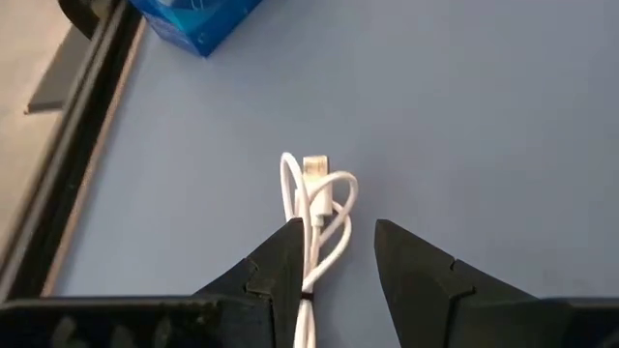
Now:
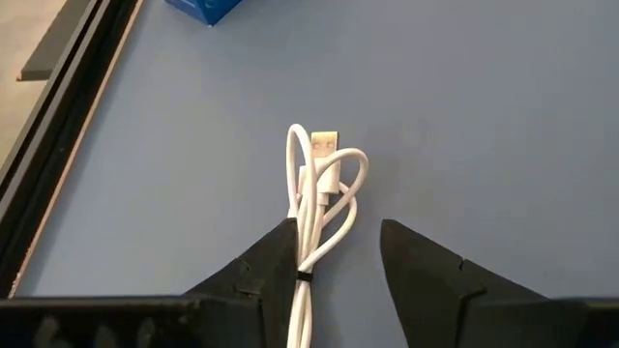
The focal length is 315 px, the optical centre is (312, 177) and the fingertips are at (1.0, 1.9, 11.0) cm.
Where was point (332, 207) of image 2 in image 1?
[327, 227]
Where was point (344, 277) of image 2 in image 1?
[343, 293]
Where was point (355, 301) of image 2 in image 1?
[355, 316]
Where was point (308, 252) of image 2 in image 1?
[307, 271]
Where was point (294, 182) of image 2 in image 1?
[290, 205]
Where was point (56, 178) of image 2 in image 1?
[71, 208]
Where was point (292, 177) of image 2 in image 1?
[288, 201]
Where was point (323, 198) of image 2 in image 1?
[318, 220]
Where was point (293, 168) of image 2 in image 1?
[288, 193]
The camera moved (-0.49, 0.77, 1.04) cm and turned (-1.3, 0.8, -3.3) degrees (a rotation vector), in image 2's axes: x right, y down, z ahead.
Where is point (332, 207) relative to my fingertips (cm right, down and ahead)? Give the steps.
In image 1: (327, 227)
Lens distortion: small
Corrected for the turn = (327, 227) rotated by (1.3, -0.8, 3.3) degrees = (320, 220)
Shift in y = 220 - 207 = 13 px
Pixels from centre = 220 - 177 = 43 px
Depth = (focal length · move down - pixels from centre · move ahead) / shift = (315 · 0.77 - 43 · 1.04) / 13 = (242.55 - 44.72) / 13 = 197.83 / 13 = 15.2 cm
Right of the camera = (x - centre x) · depth / focal length = (332 - 312) · 15.2 / 315 = 1.0 cm
Down from the camera = (y - centre y) · depth / focal length = (207 - 177) · 15.2 / 315 = 1.4 cm
Offset = (right, down, depth) - fingertips = (1.0, 1.4, 15.2) - (1.0, 1.9, 11.0) = (0.0, -0.5, 4.2) cm
Would the fingertips close on that exact spot? no
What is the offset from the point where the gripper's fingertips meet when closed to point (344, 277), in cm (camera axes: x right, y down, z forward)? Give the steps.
In image 1: (343, 293)
Lens distortion: small
Corrected for the turn = (343, 293) rotated by (1.3, -0.8, 3.3) degrees = (332, 286)
Shift in x = 332 - 344 = -12 px
Pixels from centre = 332 - 312 = 20 px
Depth = (focal length · move right - pixels from centre · move ahead) / shift = (315 · (-0.49) - 20 · 1.04) / (-12) = (-154.35 - 20.8) / (-12) = -175.15 / (-12) = 14.6 cm
Right of the camera = (x - centre x) · depth / focal length = (344 - 312) · 14.6 / 315 = 1.5 cm
Down from the camera = (y - centre y) · depth / focal length = (277 - 177) · 14.6 / 315 = 4.6 cm
Offset = (right, down, depth) - fingertips = (1.5, 4.6, 14.6) - (1.0, 1.9, 11.0) = (0.5, 2.7, 3.6) cm
Would the fingertips close on that exact spot? no
